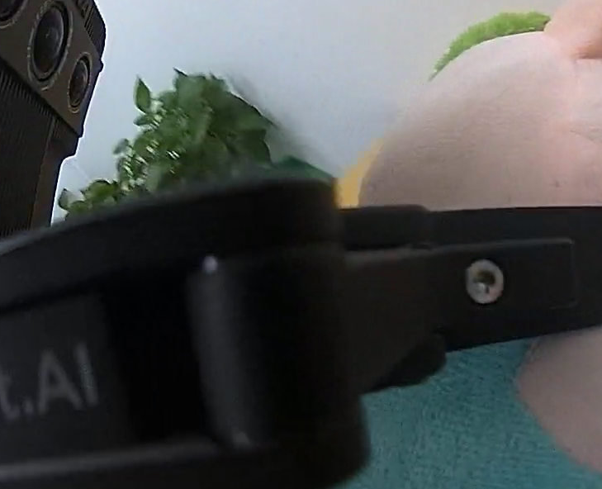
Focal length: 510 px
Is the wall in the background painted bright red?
No, the wall is a pale whitish colour.
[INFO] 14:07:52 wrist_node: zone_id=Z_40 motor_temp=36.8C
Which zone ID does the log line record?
The zone ID is Z_40.
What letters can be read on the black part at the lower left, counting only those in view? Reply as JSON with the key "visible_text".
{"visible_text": "t.AI"}
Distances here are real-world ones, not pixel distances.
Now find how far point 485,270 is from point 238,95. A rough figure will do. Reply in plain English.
Best guess: 115 cm.
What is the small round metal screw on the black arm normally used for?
A screw like that is normally used to fasten parts together.
